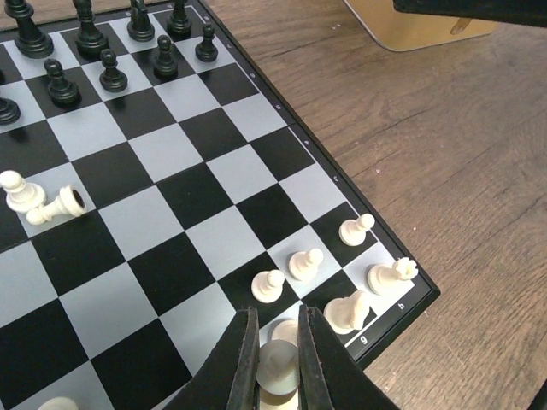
<question>Relative to the camera, is point (369, 234) nearer than point (122, 326)? Yes or no?</question>
<answer>No.</answer>
<question>Depth of point (519, 286) from the viewer?</question>
<answer>Approx. 23.6 centimetres.</answer>
<question>camera to point (519, 79) distance pls</question>
<answer>Approx. 35.6 centimetres.</answer>
